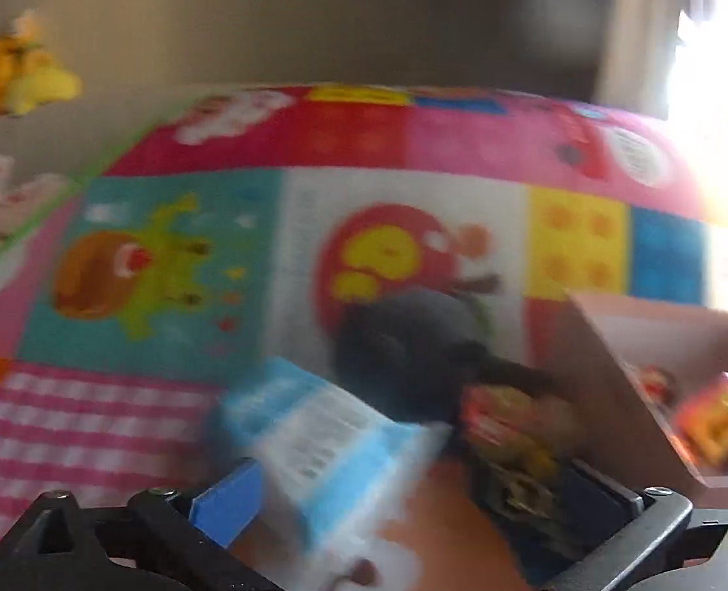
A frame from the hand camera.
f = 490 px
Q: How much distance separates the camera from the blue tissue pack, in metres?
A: ~0.200m
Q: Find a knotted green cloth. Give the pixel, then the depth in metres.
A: Not visible
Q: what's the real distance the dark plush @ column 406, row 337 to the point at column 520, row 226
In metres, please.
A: ~0.177m
